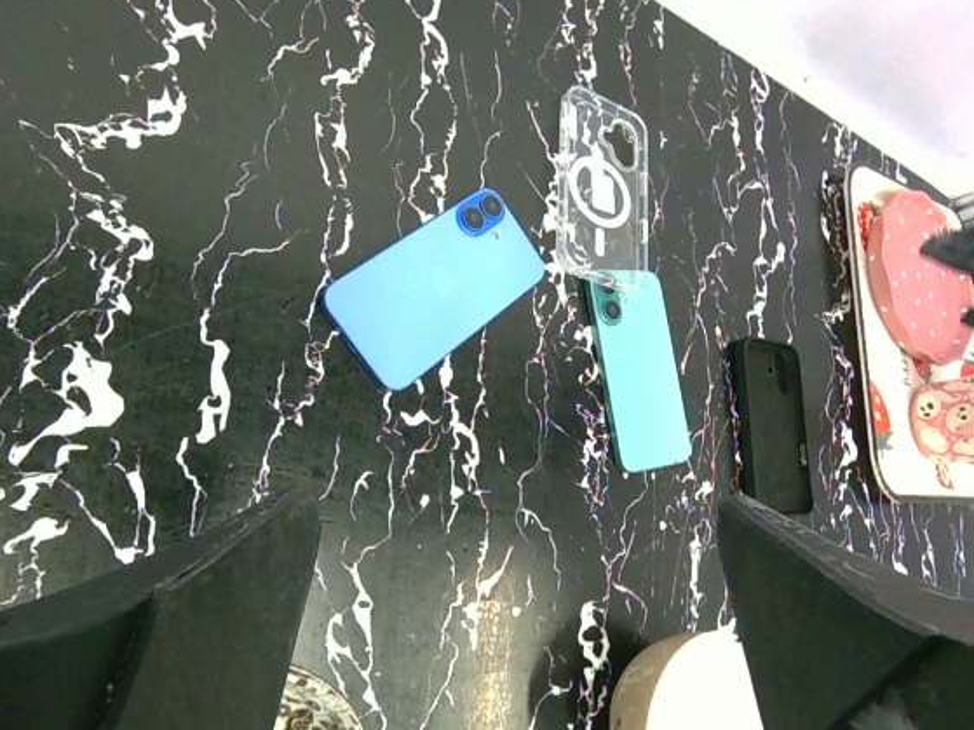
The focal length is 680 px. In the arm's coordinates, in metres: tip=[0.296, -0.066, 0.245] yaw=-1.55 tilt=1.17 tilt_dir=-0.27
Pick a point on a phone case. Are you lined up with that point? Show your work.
Phone case: pixel (603, 138)
Where the gripper would land if lowered vertically: (266, 535)
Offset right in the picture: about 0.218 m
Offset up in the picture: about 0.306 m
Picture right, in the arm's axes = (cos(yaw), sin(yaw)) = (cos(-1.55), sin(-1.55)) = (0.021, -1.000)
Picture up, in the arm's axes = (-sin(yaw), cos(yaw)) = (1.000, 0.021)
Move = offset right * picture right + offset up * picture up = 0.218 * (0.021, -1.000) + 0.306 * (1.000, 0.021) = (0.311, -0.212) m
Goal = tip + move = (0.296, -0.066) + (0.311, -0.212) = (0.607, -0.278) m
Distance to move = sqrt(0.311^2 + (-0.212)^2) = 0.376 m
Lined up (within 0.02 m)? 0.376 >= 0.02, so no
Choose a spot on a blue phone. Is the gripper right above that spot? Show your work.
Blue phone: pixel (429, 291)
Where the gripper would land if lowered vertically: (266, 535)
Offset right in the picture: about 0.079 m
Offset up in the picture: about 0.145 m
Picture right, in the arm's axes = (cos(yaw), sin(yaw)) = (cos(-1.55), sin(-1.55)) = (0.021, -1.000)
Picture up, in the arm's axes = (-sin(yaw), cos(yaw)) = (1.000, 0.021)
Move = offset right * picture right + offset up * picture up = 0.079 * (0.021, -1.000) + 0.145 * (1.000, 0.021) = (0.147, -0.076) m
Goal = tip + move = (0.296, -0.066) + (0.147, -0.076) = (0.443, -0.142) m
Distance to move = sqrt(0.147^2 + (-0.076)^2) = 0.165 m
Lined up (within 0.02 m)? 0.165 >= 0.02, so no
